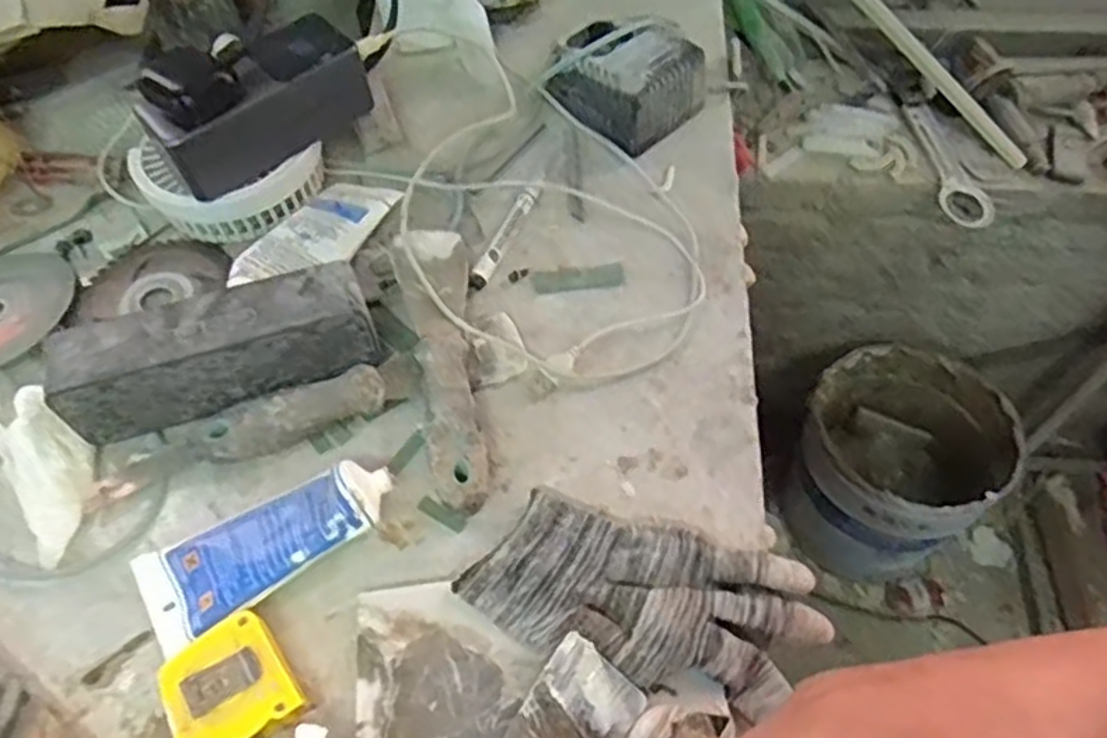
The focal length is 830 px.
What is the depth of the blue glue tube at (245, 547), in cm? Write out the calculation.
Endpoints: (149, 619), (387, 470)
Real span ≈ 14.4 cm
Span in pixels = √((387 − 149)² + (619 − 470)²) = 281 px
Distance from the camera = focal length × real span ÷ span in pixels = 830 × 14.4 ÷ 281 = 42.5 cm
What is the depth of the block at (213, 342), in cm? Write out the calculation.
Endpoints: (46, 397), (370, 315)
Real span ≈ 18.8 cm
Span in pixels = √((370 − 46)² + (397 − 315)²) = 334 px
Distance from the camera = focal length × real span ÷ span in pixels = 830 × 18.8 ÷ 334 = 46.7 cm
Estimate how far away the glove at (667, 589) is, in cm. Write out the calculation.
Endpoints: (502, 539), (830, 642)
Real span ≈ 17.0 cm
Span in pixels = √((830 − 502)² + (642 − 539)²) = 344 px
Distance from the camera = focal length × real span ÷ span in pixels = 830 × 17.0 ÷ 344 = 41.0 cm
